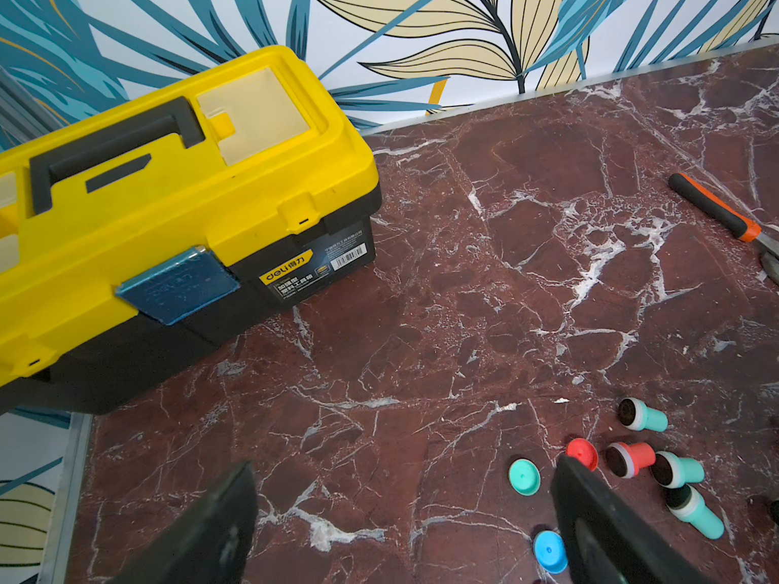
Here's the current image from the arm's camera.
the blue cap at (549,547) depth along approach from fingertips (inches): 3.8
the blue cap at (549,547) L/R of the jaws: right
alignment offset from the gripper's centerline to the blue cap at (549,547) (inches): right by 4.7, down by 9.0
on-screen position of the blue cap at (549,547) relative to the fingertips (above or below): below
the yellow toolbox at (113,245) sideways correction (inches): left by 7.6
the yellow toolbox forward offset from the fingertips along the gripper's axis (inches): 5.9
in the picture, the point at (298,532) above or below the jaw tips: below
